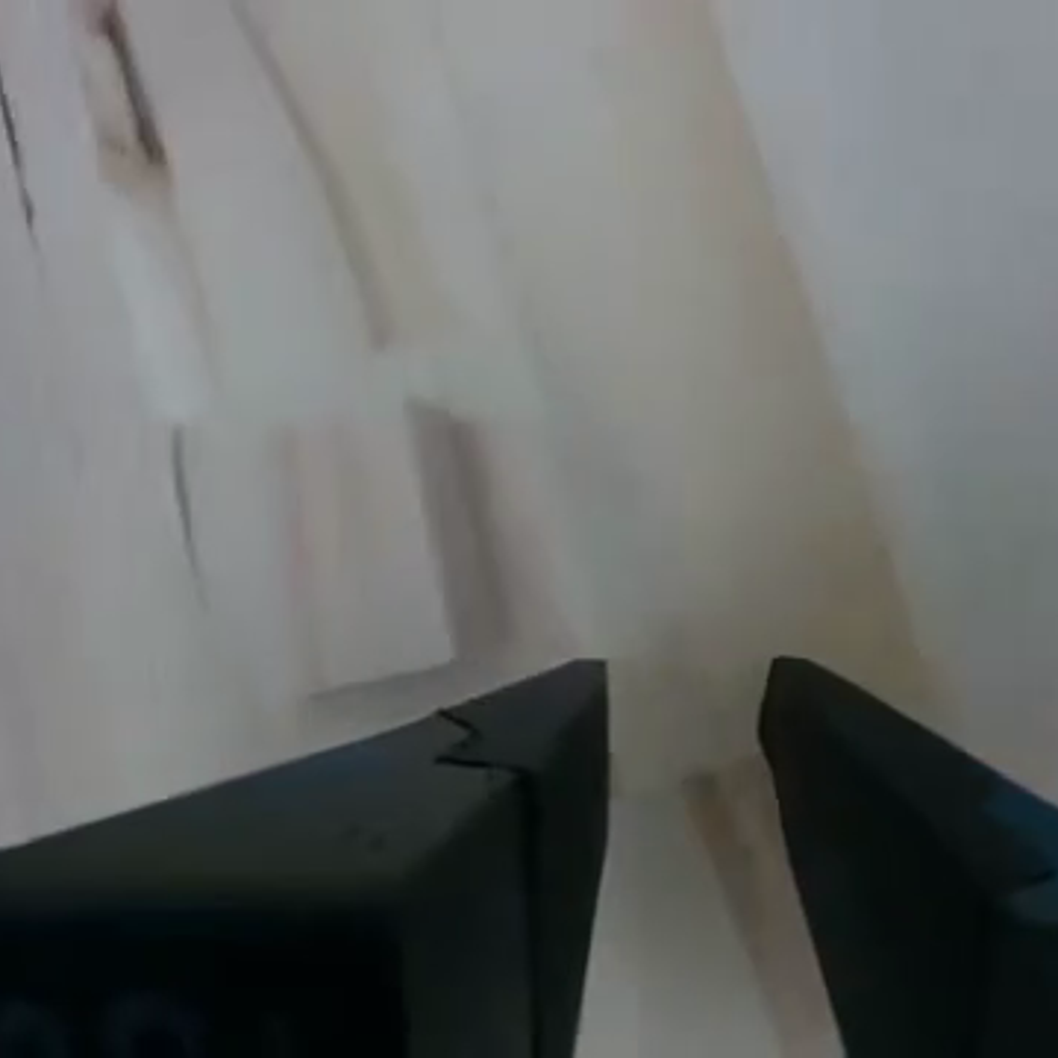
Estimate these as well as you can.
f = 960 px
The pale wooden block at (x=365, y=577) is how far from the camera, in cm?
About 12.3 cm from the camera.

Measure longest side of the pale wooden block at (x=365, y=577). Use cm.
Approximately 3.4 cm.

